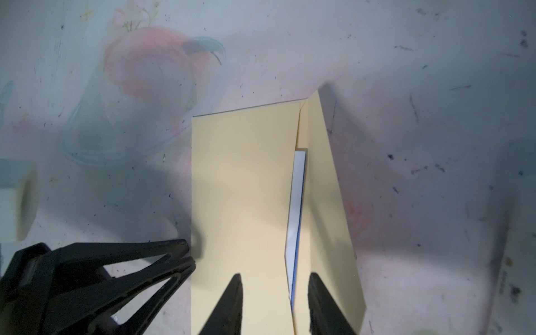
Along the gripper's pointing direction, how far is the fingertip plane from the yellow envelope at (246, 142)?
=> approximately 0.093 m
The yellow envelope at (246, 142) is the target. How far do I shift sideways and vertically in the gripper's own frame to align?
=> left 0.020 m and up 0.039 m
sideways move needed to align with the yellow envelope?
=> left 0.020 m
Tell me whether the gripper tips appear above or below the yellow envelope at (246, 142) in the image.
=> below
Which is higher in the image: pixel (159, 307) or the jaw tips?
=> the jaw tips
